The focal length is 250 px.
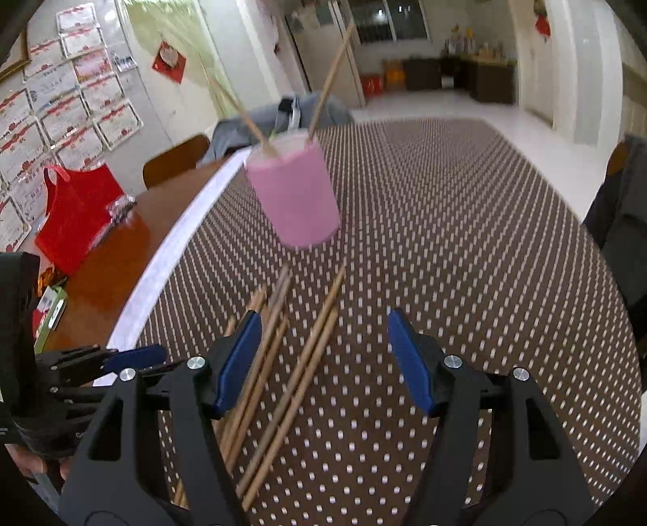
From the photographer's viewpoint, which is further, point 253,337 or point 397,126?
point 397,126

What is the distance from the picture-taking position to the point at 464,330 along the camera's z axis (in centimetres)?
16.7

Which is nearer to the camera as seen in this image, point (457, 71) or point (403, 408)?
point (403, 408)

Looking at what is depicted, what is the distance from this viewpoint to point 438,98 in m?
2.850

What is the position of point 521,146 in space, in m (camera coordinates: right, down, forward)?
(1.767, -0.930, 1.555)

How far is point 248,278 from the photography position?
0.271 meters

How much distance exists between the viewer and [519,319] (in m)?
0.154

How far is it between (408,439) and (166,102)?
191.2 centimetres

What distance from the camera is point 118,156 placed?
860mm

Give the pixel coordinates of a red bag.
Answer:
(77, 211)

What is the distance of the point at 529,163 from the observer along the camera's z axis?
293mm

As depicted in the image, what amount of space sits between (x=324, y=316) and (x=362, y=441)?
11.1cm

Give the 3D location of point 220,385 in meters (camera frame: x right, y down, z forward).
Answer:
(-0.032, 0.042, 0.066)

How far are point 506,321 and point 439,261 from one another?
0.087 m

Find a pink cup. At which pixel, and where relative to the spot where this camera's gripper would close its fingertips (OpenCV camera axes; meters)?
(297, 194), offset (-0.026, -0.092, 0.114)

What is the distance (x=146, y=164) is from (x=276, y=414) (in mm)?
1164

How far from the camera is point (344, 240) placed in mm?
274

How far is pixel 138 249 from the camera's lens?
0.424 meters

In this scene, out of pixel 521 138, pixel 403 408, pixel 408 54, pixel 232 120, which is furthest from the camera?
pixel 408 54
